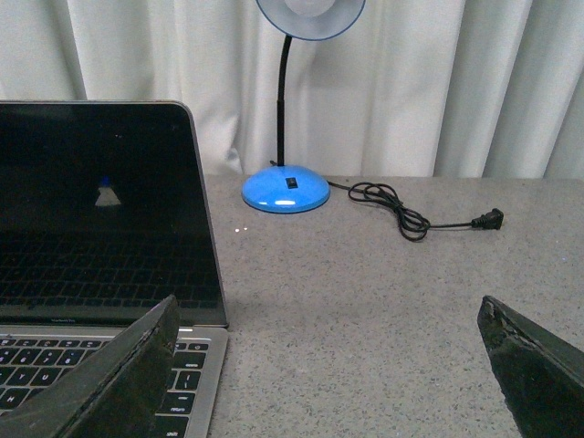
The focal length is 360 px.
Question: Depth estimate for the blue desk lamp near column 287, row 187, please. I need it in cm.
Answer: I'd estimate 55.9 cm.

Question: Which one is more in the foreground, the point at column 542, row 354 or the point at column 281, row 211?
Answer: The point at column 542, row 354 is in front.

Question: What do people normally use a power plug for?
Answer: It is used to connect an electrical device to a wall outlet.

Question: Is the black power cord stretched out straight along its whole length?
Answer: No, part of it is looped into a coil.

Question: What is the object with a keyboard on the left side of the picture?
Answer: A laptop

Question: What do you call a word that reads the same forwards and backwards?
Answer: A word that reads the same both ways is called a palindrome.

